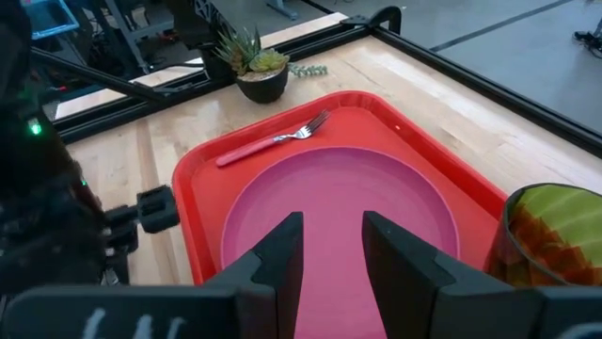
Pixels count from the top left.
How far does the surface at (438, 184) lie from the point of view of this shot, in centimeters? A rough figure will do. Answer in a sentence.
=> Seen from the camera, the surface at (438, 184) lies at a depth of 39 cm.
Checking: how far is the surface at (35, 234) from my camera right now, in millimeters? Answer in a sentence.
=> The camera sees the surface at (35, 234) at a depth of 219 mm.
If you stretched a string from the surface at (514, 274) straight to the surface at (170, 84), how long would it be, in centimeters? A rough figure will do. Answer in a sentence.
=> Measured point to point, the surface at (514, 274) and the surface at (170, 84) are 65 cm apart.
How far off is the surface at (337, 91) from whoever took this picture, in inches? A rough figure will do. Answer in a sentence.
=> The depth of the surface at (337, 91) is 21 in.
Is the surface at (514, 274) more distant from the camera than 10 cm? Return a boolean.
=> True
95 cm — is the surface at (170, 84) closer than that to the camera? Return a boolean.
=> True
